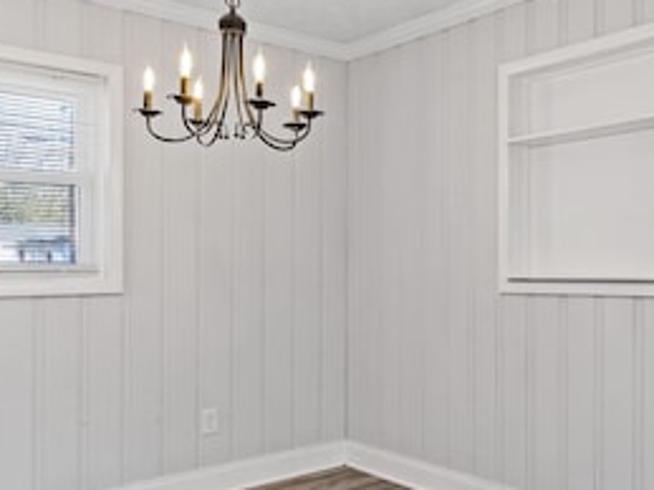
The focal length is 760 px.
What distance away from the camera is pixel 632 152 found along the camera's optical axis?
3.07m

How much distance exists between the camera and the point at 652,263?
296cm

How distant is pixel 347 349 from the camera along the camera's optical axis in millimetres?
4578

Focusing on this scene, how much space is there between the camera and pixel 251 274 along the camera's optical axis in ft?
13.8

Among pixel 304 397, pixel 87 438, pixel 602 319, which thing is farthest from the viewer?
pixel 304 397

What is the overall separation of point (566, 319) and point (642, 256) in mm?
447

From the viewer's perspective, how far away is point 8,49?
355 centimetres

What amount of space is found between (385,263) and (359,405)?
0.86 m

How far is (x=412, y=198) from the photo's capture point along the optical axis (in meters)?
4.14

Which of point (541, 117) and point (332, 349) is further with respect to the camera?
point (332, 349)

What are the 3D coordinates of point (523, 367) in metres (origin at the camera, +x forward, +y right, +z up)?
(3.47, 0.93, -0.58)

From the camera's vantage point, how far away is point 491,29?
3.66 metres

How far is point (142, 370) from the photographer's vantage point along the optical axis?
12.7 ft

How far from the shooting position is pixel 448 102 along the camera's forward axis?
3.91m

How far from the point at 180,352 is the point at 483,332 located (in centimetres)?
152

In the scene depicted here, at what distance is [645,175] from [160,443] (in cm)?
261

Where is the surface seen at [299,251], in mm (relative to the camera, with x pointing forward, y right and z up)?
(4395, -130, -40)

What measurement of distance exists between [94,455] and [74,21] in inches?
78.4

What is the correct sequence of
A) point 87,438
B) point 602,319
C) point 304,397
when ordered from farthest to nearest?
1. point 304,397
2. point 87,438
3. point 602,319

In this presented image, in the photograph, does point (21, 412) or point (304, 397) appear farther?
point (304, 397)

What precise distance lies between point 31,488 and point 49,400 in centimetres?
38

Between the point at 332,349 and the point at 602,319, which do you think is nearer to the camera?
the point at 602,319

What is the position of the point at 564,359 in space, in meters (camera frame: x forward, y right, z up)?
(3.26, 1.06, -0.51)
